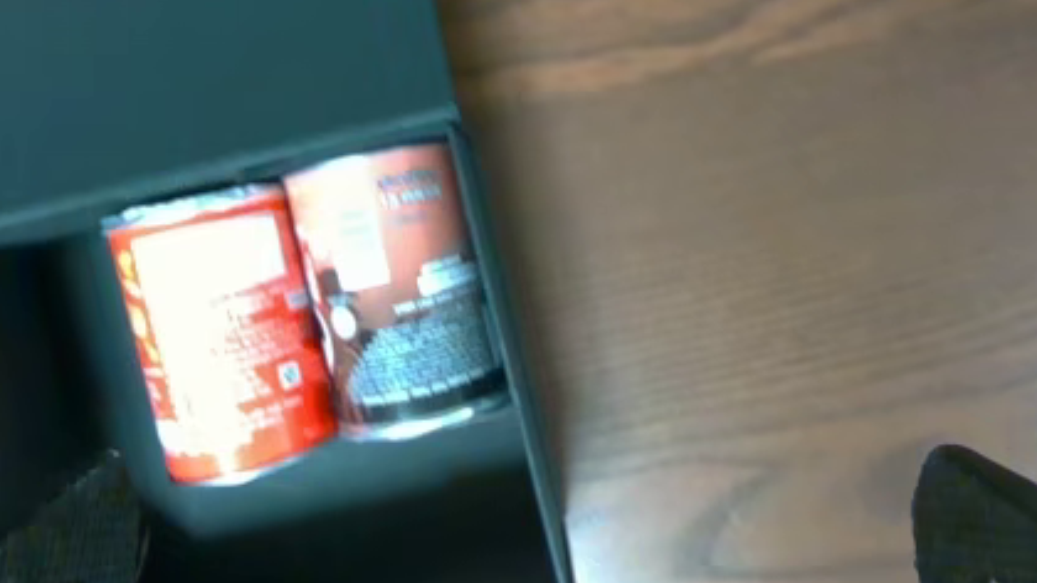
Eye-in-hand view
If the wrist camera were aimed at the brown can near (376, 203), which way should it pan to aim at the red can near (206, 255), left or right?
Left
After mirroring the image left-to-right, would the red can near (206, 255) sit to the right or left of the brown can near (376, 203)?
Right
